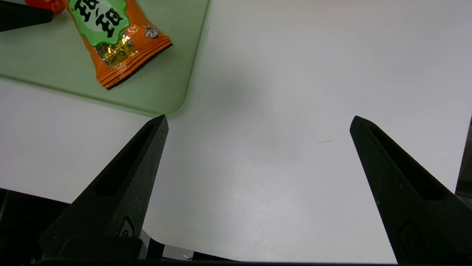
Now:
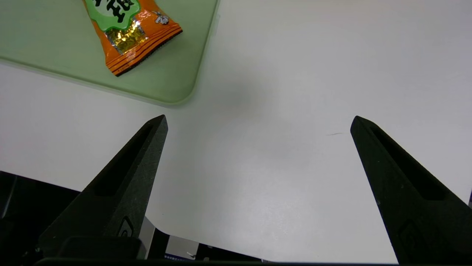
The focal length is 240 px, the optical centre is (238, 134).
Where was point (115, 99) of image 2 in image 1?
[107, 112]
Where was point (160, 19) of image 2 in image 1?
[149, 33]
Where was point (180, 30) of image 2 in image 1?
[170, 43]
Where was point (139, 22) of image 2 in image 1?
[129, 36]
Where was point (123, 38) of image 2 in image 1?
[113, 52]
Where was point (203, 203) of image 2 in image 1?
[198, 212]
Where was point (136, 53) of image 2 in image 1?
[127, 66]
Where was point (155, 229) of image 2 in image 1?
[150, 239]
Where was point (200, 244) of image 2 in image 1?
[195, 252]
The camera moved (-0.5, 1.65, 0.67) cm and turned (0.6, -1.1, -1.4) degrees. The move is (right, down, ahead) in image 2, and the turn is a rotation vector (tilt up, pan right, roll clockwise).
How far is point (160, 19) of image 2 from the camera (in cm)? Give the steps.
Same point in image 1: (149, 33)
Lens distortion: small
Corrected for the turn = (149, 33) rotated by (-0.6, 1.1, 1.4) degrees = (157, 35)
Shift in y = 35 − 19 = 16 px
Pixels from centre = 35 − 134 = -99 px
Depth = (focal length × move down − pixels from centre × move ahead) / shift = (240 × 1.65 − (-99) × 0.67) / 16 = (396 − (-66.33)) / 16 = 462.33 / 16 = 28.9 cm
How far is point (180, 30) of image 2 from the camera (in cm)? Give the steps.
Same point in image 1: (170, 43)
Lens distortion: small
Corrected for the turn = (170, 43) rotated by (-0.6, 1.1, 1.4) degrees = (177, 45)
Shift in y = 45 − 30 = 15 px
Pixels from centre = 45 − 134 = -89 px
Depth = (focal length × move down − pixels from centre × move ahead) / shift = (240 × 1.65 − (-89) × 0.67) / 15 = (396 − (-59.63)) / 15 = 455.63 / 15 = 30.4 cm
